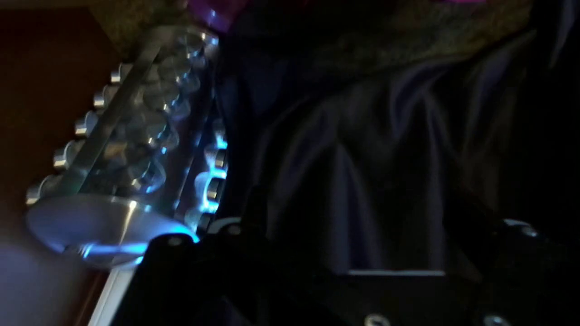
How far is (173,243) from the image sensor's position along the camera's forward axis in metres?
0.106

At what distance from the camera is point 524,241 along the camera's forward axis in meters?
0.110

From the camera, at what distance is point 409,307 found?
0.276 feet

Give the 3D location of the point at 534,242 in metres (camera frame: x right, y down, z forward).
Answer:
(0.081, 0.026, 0.111)

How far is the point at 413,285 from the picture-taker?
9.2 cm

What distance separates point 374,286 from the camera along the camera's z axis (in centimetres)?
9.1

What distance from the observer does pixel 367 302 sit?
0.248 feet

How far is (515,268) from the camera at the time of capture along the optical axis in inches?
3.53

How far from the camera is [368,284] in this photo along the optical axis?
92 mm

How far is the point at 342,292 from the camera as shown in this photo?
79 mm
